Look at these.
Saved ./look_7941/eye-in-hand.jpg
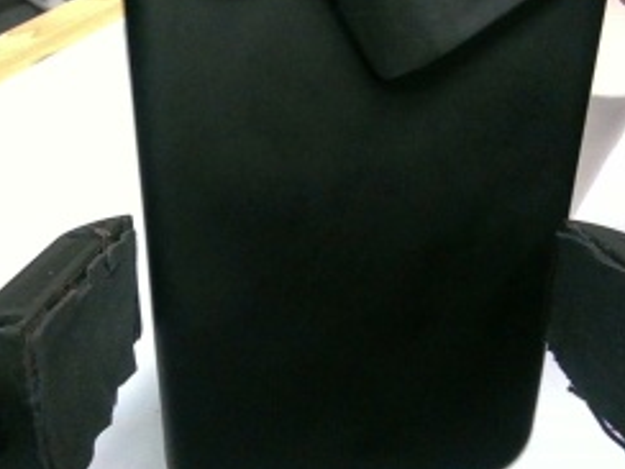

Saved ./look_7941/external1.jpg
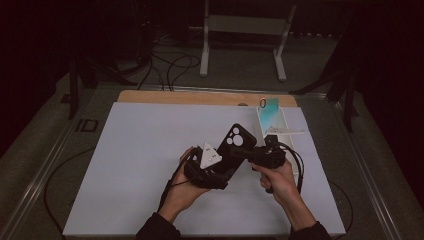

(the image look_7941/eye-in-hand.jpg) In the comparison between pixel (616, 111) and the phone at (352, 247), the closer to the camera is the phone at (352, 247).
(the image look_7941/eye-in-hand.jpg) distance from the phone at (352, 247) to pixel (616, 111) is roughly 0.16 m
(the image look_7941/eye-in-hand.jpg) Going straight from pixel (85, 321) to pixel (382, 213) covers 0.05 m.
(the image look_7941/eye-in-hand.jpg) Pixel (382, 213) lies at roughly 0.09 m from the camera.
